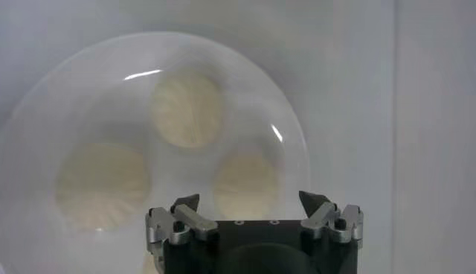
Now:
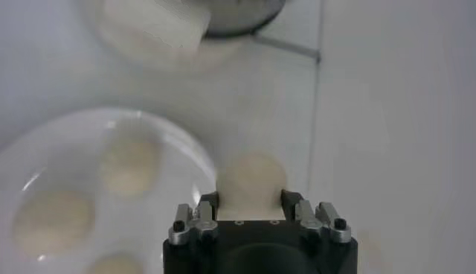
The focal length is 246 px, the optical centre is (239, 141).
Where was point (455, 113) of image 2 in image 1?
out of view
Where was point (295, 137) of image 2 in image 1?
[363, 91]
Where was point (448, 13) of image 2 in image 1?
out of view
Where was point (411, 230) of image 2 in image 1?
out of view
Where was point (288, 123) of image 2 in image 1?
[354, 75]
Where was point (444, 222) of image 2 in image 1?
out of view
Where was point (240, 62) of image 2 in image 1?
out of view
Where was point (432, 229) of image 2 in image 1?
out of view
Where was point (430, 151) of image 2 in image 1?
out of view
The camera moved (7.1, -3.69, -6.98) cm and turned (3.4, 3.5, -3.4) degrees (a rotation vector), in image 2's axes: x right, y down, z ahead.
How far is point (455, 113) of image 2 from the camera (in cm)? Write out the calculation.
Match in image 1: out of view, so can't triangulate
Estimated depth ~ 52.1 cm
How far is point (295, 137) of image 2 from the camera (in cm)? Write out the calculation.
Match in image 1: (363, 91)
Lens distortion: small
Corrected for the turn = (363, 91) rotated by (-3.4, -3.5, 3.4) degrees = (346, 114)
Parallax in x = 346 - 295 = 51 px
Pixels from centre = 346 - 239 = 107 px
Depth = (focal length * move right - pixels from centre * move ahead) / parallax = (246 * 7.1 - 107 * (-6.98)) / 51 = (1746.6 - (-746.86)) / 51 = 2493.46 / 51 = 48.9 cm
